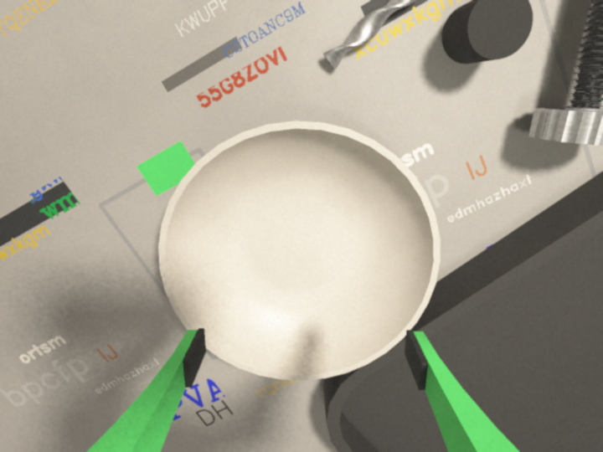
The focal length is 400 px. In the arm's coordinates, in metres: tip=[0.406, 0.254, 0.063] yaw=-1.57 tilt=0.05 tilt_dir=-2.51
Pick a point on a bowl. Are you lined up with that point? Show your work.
Bowl: pixel (299, 250)
Spot straight below the gripper: (301, 242)
Offset right in the picture ≈ -0.001 m
Offset up in the picture ≈ -0.005 m
Picture right, in the arm's axes = (cos(yaw), sin(yaw)) = (cos(-1.57), sin(-1.57)) = (0.001, -1.000)
Picture up, in the arm's axes = (-sin(yaw), cos(yaw)) = (1.000, 0.001)
Move = offset right * picture right + offset up * picture up = -0.001 * (0.001, -1.000) + (-0.005) * (1.000, 0.001) = (-0.005, 0.001) m
Goal = tip + move = (0.406, 0.254) + (-0.005, 0.001) = (0.401, 0.255) m
Distance to move = sqrt((-0.005)^2 + 0.001^2) = 0.005 m
Lined up (within 0.02 m)? 0.005 < 0.02, so yes
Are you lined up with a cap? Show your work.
Cap: pixel (487, 30)
Spot straight below the gripper: (301, 242)
Offset right in the picture ≈ 0.072 m
Offset up in the picture ≈ 0.098 m
Picture right, in the arm's axes = (cos(yaw), sin(yaw)) = (cos(-1.57), sin(-1.57)) = (0.001, -1.000)
Picture up, in the arm's axes = (-sin(yaw), cos(yaw)) = (1.000, 0.001)
Move = offset right * picture right + offset up * picture up = 0.072 * (0.001, -1.000) + 0.098 * (1.000, 0.001) = (0.098, -0.072) m
Goal = tip + move = (0.406, 0.254) + (0.098, -0.072) = (0.504, 0.182) m
Distance to move = sqrt(0.098^2 + (-0.072)^2) = 0.122 m
Lined up (within 0.02 m)? 0.122 >= 0.02, so no
